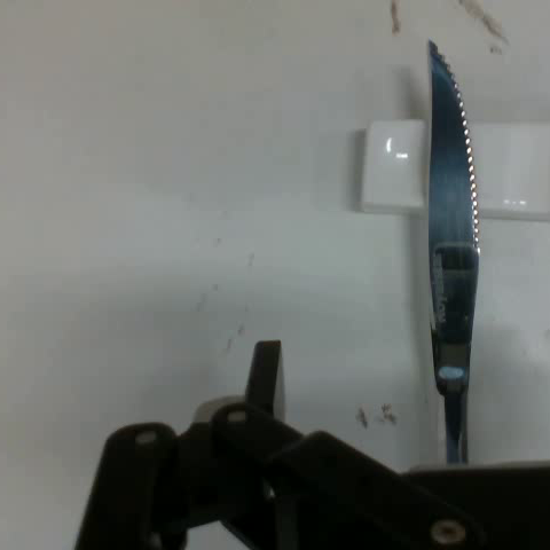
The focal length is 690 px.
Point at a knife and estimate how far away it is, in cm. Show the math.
Pixel: (453, 285)
Opposite edges: (428, 253), (479, 251)
Size in pixels = √((479 - 428)² + (253 - 251)²) = 51 px
Physical size ≈ 1.7 cm
Distance = focal length × physical size / size in pixels = 690 × 1.7 / 51 = 23.0 cm
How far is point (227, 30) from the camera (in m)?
0.275
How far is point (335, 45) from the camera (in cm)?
26.6
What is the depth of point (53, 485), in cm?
27.3
